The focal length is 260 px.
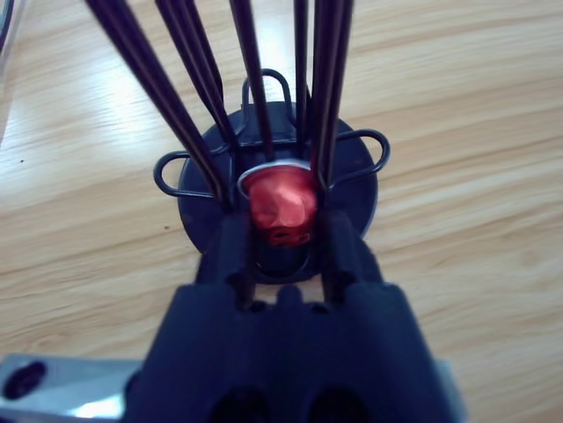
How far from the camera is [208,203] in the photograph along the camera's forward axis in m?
0.143

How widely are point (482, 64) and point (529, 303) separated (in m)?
0.155

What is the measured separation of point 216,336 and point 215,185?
6.3 cm

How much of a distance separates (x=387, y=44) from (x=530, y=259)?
0.535 ft

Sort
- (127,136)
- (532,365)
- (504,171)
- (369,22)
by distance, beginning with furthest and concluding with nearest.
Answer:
(369,22) → (127,136) → (504,171) → (532,365)

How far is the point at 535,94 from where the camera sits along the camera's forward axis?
0.536ft

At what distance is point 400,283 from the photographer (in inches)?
5.20

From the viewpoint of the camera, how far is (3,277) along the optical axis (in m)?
0.143

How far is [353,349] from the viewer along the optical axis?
0.156 ft

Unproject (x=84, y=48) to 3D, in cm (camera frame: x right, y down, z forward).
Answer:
(-16.1, -13.8, 20.0)

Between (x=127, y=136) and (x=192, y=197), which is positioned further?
(x=127, y=136)

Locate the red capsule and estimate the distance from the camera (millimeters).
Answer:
(280, 209), 96 millimeters

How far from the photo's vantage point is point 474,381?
0.116 m

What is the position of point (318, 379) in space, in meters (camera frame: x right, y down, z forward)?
(0.005, 0.026, 0.044)

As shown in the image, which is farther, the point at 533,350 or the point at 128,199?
the point at 128,199

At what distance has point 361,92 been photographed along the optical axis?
0.561ft

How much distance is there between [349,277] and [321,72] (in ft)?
0.168

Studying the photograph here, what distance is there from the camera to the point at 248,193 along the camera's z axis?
105 mm
